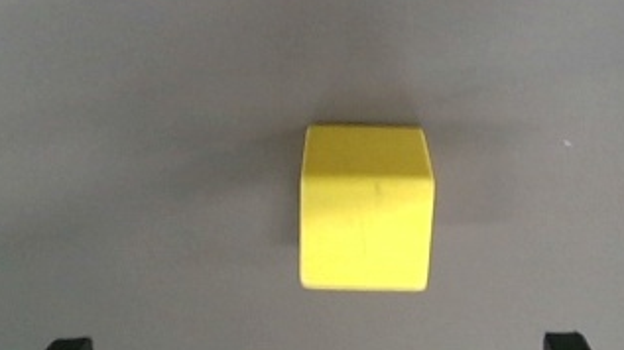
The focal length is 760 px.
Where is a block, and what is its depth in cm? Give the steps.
Position in the image: (369, 207)
Endpoints: (368, 124), (368, 290)
Span in the image = 290 − 124 = 166 px
True span ≈ 6.8 cm
Distance = focal length × true span ÷ span in the image = 760 × 6.8 ÷ 166 = 31.1 cm
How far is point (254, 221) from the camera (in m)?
0.34
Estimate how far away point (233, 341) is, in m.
0.37
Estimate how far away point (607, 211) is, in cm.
34.8
